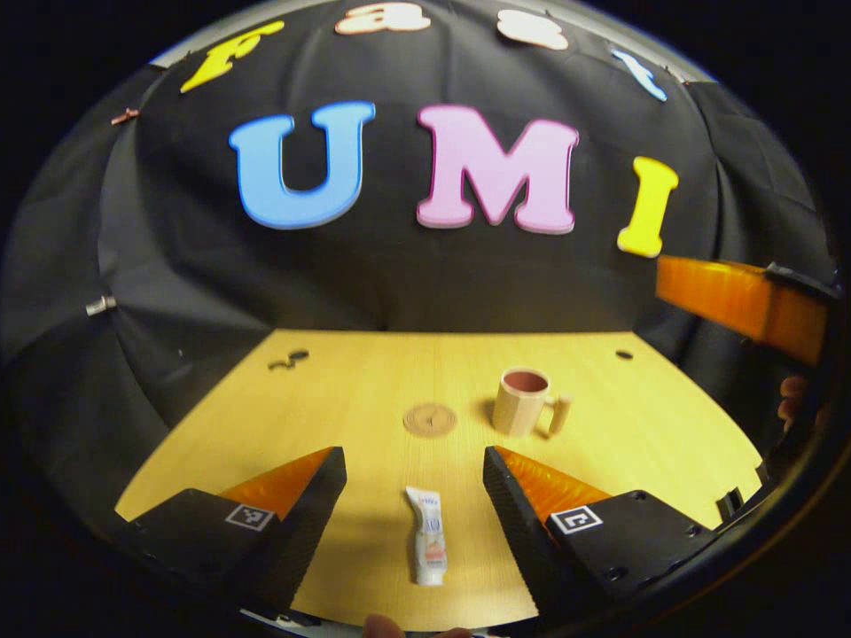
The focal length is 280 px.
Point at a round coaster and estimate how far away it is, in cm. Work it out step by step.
Position in the image: (430, 419)
Endpoints: (405, 417), (455, 423)
Size in the image = √((455 − 405)² + (423 − 417)²) = 50 px
True size ≈ 8.6 cm
Distance = focal length × true size ÷ size in the image = 280 × 8.6 ÷ 50 = 48.2 cm
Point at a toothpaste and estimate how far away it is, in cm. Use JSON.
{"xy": [428, 537], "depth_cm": 24.2}
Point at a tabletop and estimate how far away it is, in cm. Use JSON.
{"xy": [348, 389], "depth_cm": 53.1}
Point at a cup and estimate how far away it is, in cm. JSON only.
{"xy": [521, 402], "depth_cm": 37.9}
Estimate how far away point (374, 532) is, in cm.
25.2
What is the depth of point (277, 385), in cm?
52.0
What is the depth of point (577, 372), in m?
0.587
